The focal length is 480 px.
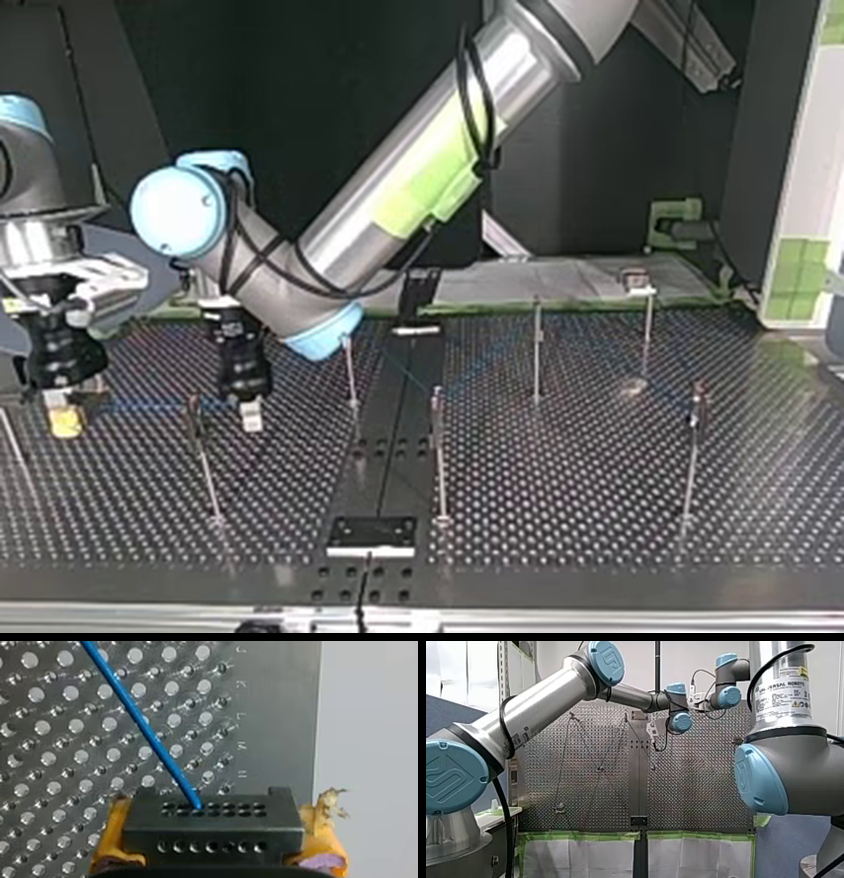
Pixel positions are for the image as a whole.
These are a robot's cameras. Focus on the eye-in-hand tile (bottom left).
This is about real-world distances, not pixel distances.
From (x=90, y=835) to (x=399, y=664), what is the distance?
328mm

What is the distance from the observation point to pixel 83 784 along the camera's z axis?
1.057ft

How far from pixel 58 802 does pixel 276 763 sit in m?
0.15

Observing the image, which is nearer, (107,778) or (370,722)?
(107,778)

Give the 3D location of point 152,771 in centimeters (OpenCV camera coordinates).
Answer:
(-3.8, 0.8, 32.3)

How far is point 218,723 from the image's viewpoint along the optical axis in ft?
1.04

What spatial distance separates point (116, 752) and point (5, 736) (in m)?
0.07

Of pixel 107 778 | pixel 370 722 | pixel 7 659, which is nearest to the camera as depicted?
pixel 7 659

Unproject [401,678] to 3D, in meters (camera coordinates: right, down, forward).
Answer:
(0.185, -0.077, 0.471)

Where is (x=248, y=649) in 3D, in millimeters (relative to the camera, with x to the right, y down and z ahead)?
(25, -67, 302)

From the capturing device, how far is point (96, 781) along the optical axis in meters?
0.32

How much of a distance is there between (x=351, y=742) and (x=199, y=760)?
225 mm

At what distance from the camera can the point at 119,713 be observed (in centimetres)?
30.8

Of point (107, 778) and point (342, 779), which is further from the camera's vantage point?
point (342, 779)

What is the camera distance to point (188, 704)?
1.020ft

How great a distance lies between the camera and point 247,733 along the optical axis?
320 mm

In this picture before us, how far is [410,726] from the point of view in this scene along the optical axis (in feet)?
1.60

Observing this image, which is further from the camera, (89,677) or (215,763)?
(215,763)

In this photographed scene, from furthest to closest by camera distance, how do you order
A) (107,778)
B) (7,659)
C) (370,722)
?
(370,722), (107,778), (7,659)

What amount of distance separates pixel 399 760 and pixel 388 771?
16 millimetres

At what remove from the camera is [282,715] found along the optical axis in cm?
31.8

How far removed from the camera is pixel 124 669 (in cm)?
29.9
